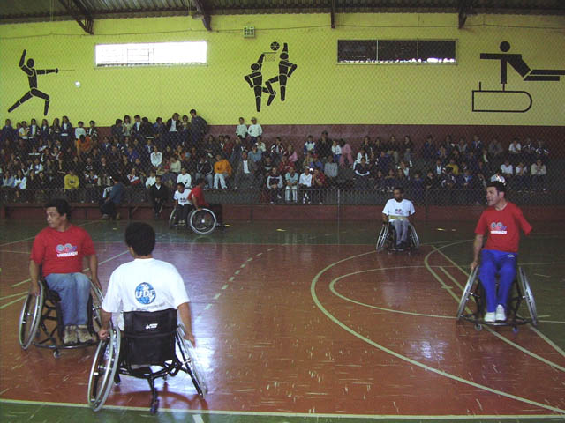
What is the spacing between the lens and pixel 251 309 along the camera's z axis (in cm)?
626

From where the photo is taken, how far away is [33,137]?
1770 centimetres

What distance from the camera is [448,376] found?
14.2 ft

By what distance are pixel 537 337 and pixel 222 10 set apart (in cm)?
1551

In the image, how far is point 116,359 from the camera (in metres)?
3.67

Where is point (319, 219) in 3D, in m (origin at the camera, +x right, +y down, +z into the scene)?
(0.99, 0.23, 15.47)

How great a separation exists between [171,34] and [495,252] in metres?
15.2

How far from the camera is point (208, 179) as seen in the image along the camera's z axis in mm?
15961

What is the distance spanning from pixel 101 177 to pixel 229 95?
16.1ft

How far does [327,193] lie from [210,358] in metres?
10.8

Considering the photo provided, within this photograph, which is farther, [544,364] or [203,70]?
[203,70]

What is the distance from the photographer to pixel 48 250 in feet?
16.1

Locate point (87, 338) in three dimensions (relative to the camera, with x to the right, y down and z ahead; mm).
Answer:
(-1682, 1102, 4926)

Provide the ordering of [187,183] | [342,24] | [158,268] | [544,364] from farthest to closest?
[342,24], [187,183], [544,364], [158,268]

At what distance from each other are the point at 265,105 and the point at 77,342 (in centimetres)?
1412

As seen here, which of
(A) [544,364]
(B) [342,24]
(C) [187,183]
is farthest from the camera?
(B) [342,24]

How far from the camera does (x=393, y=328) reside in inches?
220

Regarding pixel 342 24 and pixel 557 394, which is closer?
pixel 557 394

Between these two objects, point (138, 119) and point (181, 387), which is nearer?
point (181, 387)

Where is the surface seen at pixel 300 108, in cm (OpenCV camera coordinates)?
(57, -326, 1808)

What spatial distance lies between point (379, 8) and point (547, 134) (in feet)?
21.5

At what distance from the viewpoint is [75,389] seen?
4125 millimetres

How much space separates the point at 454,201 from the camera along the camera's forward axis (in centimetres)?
1509
